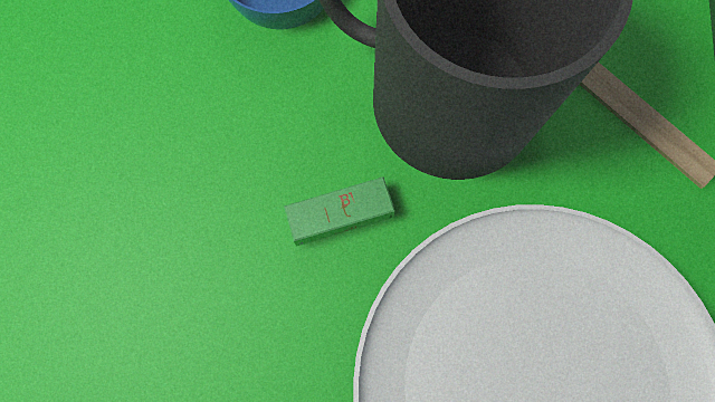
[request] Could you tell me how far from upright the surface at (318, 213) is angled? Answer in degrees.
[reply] 90 deg.
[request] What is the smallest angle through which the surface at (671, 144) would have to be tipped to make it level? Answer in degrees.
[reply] 0 deg.
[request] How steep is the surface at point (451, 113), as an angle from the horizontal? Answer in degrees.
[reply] 90 deg.
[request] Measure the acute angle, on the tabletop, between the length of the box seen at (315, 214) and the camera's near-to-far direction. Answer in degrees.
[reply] 73 deg.
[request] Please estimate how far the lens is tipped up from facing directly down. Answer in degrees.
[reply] 14 deg.
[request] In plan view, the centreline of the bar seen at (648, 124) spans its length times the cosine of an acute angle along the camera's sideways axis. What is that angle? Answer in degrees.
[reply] 45 deg.
